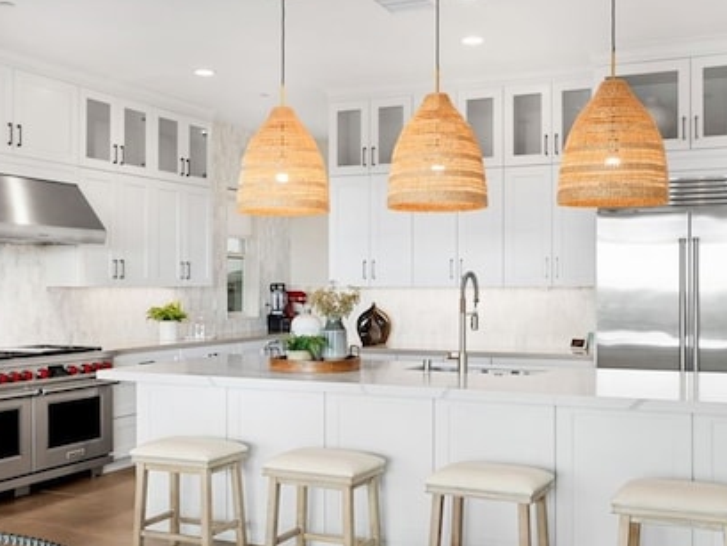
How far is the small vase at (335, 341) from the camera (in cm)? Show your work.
Opposite edges: (335, 317), (335, 360)
Actual size ≈ 22.2 cm
Apparent size = 360 - 317 = 43 px
Focal length ≈ 910 px
Depth = focal length · actual size / apparent size = 910 · 22.2 / 43 = 469.8 cm
